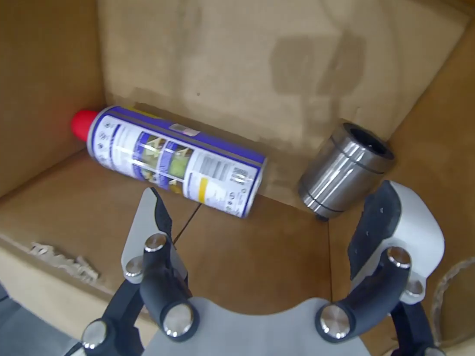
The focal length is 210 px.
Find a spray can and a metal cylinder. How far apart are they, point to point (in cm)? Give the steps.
Spray can: pixel (216, 173), depth: about 17.4 cm
Metal cylinder: pixel (349, 163), depth: about 15.6 cm
Difference in the image plane: about 10.6 cm
Depth difference = 17.4 - 15.6 = 1.8 cm
Total distance = sqrt(difference in the image plane^2 + depth difference^2) = sqrt(10.6^2 + 1.8^2) = 10.8 cm
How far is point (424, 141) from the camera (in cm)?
13.4
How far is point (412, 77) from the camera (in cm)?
15.2
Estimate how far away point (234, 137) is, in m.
0.214
